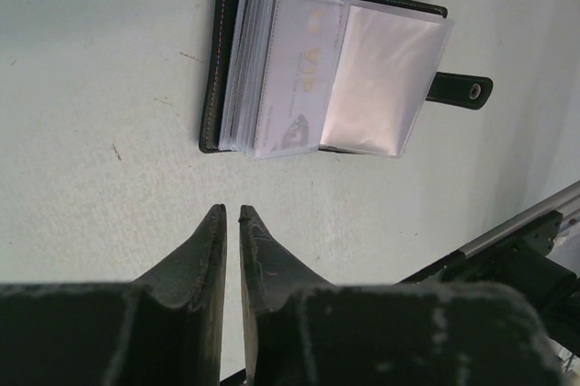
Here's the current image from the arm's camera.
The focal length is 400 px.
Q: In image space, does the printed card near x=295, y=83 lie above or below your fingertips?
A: above
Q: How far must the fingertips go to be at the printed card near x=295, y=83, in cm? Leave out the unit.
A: 11.0
